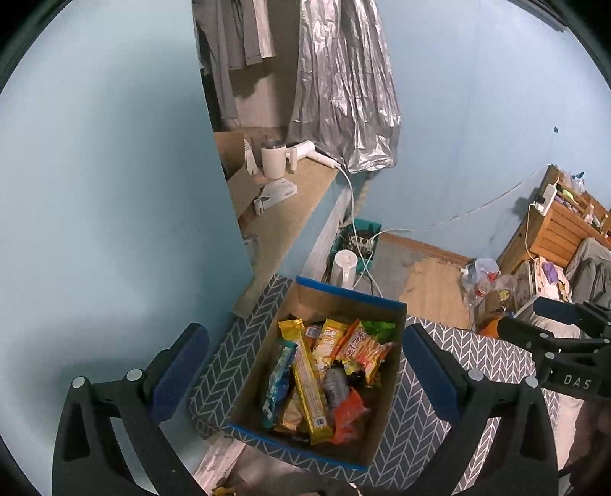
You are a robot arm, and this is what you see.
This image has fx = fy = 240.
Query: Locate a blue-rimmed cardboard box with one point.
Result: (351,298)
Query: What's the camera's distance to pixel (354,230)? Roughly is fine.
Result: roughly 60 inches
Query: Camera-to-pixel (470,337) range? Roughly is fine.
Result: roughly 17 inches
